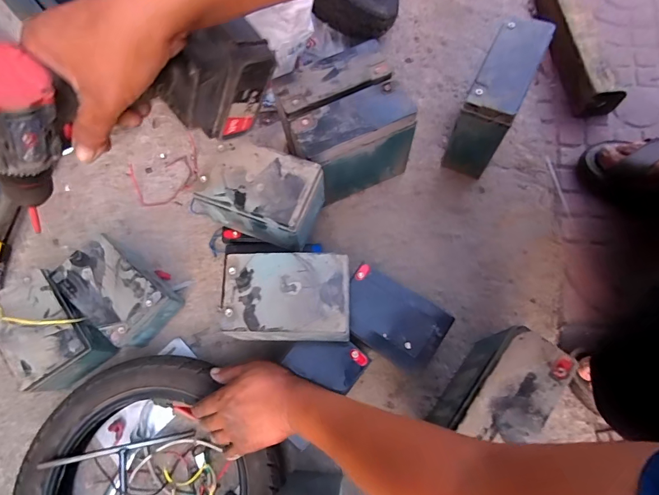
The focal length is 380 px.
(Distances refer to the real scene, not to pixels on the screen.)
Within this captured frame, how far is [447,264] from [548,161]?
11.88 inches

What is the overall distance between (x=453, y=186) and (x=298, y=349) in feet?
1.345

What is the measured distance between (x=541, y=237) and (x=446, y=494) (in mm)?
549

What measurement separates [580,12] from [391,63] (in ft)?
1.268

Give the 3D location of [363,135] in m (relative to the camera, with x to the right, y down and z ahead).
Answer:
(0.049, -0.158, 0.547)

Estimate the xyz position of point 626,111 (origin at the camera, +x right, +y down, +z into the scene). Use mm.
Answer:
(593, -269, 786)

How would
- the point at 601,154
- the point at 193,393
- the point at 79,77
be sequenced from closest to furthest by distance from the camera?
the point at 79,77
the point at 193,393
the point at 601,154

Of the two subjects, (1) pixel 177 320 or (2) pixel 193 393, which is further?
(1) pixel 177 320

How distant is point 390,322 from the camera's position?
516 mm

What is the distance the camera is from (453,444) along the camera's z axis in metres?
0.288

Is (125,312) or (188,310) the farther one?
(188,310)

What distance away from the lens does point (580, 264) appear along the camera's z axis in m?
0.682

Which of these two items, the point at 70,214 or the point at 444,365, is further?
the point at 70,214

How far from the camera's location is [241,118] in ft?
1.324

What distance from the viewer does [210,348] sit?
1.995 feet

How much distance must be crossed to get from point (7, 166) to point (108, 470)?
49.0 cm

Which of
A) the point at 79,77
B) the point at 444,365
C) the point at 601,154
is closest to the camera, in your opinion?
the point at 79,77

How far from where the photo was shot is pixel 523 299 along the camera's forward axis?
2.039 feet

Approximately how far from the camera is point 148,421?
0.557 m

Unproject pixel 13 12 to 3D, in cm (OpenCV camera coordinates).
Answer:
(-41.0, -30.4, 48.5)

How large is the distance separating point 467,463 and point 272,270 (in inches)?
11.05

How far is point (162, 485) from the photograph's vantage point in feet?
1.759

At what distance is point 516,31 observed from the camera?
0.585 m
